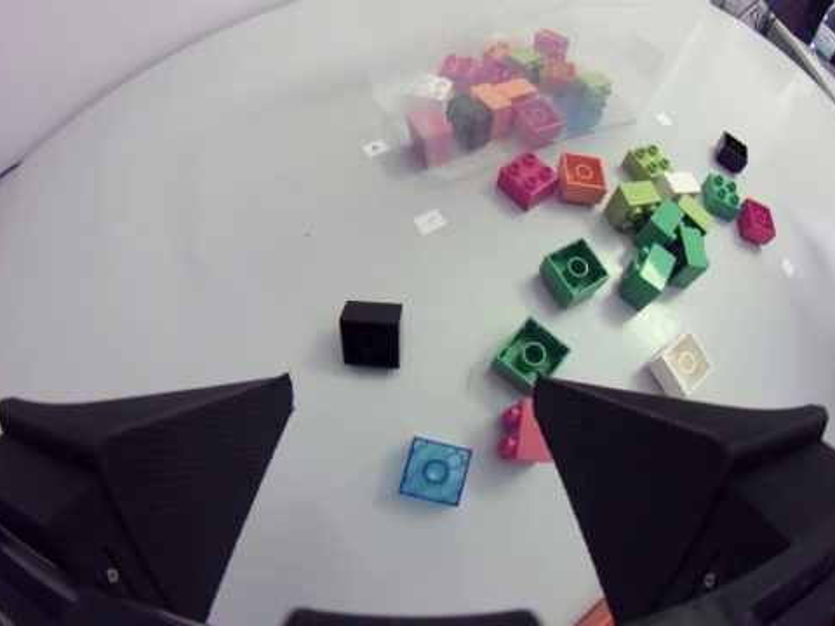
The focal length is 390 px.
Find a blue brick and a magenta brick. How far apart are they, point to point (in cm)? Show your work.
Blue brick: pixel (437, 461), depth ≈ 18.4 cm
Magenta brick: pixel (526, 176), depth ≈ 25.6 cm
Gap across the image ≈ 17.5 cm
Depth gap = 25.6 - 18.4 = 7.2 cm
Total distance = √(gap across the image² + depth gap²) = √(17.5² + 7.2²) = 18.9 cm
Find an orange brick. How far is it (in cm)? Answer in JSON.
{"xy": [580, 167], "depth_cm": 26.2}
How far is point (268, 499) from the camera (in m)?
0.192
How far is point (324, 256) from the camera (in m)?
0.259
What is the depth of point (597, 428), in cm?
7.2
